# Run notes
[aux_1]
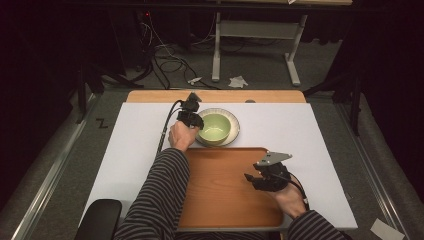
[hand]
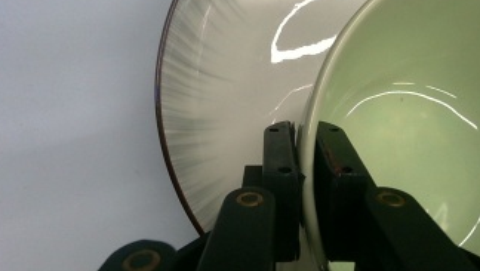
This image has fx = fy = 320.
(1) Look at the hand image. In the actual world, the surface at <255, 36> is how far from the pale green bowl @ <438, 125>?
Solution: 10.2 centimeters
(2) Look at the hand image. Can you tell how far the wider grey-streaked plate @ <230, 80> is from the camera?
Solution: 13.5 centimeters
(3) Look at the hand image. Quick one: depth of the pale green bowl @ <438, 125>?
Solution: 15.4 centimeters
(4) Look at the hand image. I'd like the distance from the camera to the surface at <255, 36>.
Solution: 14.0 centimeters
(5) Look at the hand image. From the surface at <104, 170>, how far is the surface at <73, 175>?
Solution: 1.1 centimeters
